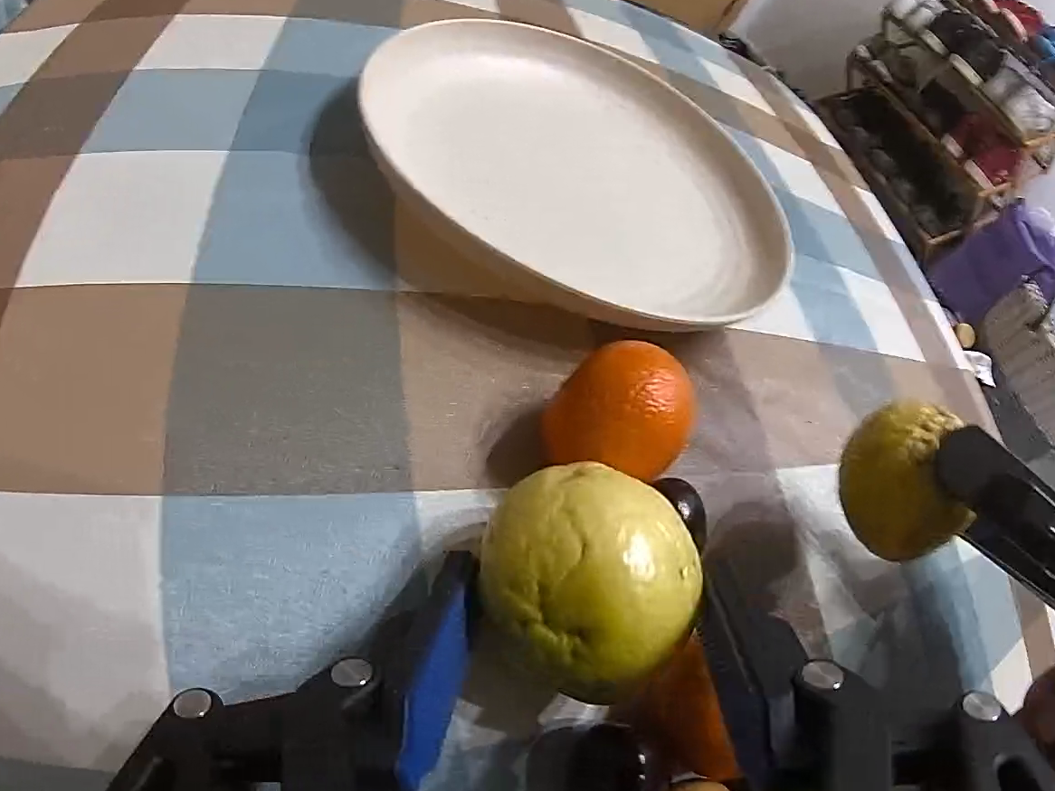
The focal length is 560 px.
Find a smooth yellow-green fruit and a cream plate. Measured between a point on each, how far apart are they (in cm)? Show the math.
Smooth yellow-green fruit: at (589, 560), depth ≈ 9.4 cm
Cream plate: at (534, 144), depth ≈ 22.2 cm
Offset in the image plane ≈ 14.8 cm
Depth offset = 22.2 - 9.4 = 12.8 cm
Straight-line distance = sqrt(offset in the image plane^2 + depth offset^2) = sqrt(14.8^2 + 12.8^2) = 19.6 cm
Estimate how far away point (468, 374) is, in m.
0.16
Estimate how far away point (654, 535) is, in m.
0.10
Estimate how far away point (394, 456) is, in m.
0.14
